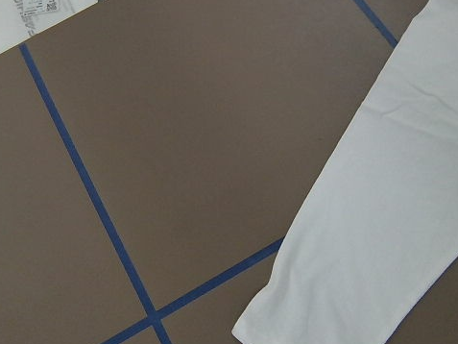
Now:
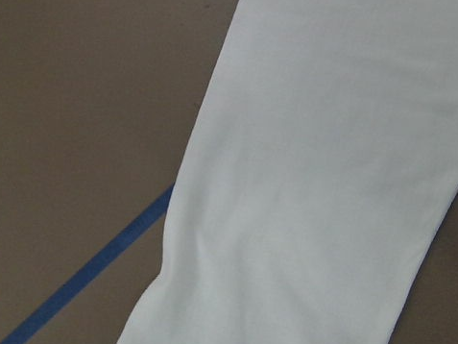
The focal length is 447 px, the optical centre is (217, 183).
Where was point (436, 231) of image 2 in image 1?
[419, 299]
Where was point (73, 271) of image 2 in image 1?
[221, 271]
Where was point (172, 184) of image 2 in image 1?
[283, 238]
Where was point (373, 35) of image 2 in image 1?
[411, 182]
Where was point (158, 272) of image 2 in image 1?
[267, 283]
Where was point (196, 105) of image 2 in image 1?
[304, 197]
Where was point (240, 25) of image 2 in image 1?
[338, 157]
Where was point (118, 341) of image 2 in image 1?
[240, 314]
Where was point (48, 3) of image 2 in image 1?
[230, 115]
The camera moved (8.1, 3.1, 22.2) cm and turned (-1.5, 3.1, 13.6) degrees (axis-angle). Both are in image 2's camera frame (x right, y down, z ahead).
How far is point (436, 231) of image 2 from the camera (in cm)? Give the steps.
Match in image 1: (419, 299)
Lens distortion: small
Corrected for the turn = (419, 299) rotated by (1.5, -3.1, -13.6) degrees = (409, 238)
Shift in x = 409 − 436 = -27 px
Pixels from centre = 409 − 217 = 192 px
Depth = (focal length × move right − pixels from centre × move ahead) ÷ shift = (447 × 8.1 − 192 × 22.2) ÷ (-27) = (3620.7 − 4262.4) ÷ (-27) = -641.7 ÷ (-27) = 23.8 cm
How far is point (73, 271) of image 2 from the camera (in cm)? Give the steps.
Match in image 1: (221, 271)
Lens distortion: small
Corrected for the turn = (221, 271) rotated by (1.5, -3.1, -13.6) degrees = (216, 258)
Shift in x = 216 − 73 = 143 px
Pixels from centre = 216 − 217 = -1 px
Depth = (focal length × move right − pixels from centre × move ahead) ÷ shift = (447 × 8.1 − (-1) × 22.2) ÷ 143 = (3620.7 − (-22.2)) ÷ 143 = 3642.9 ÷ 143 = 25.5 cm
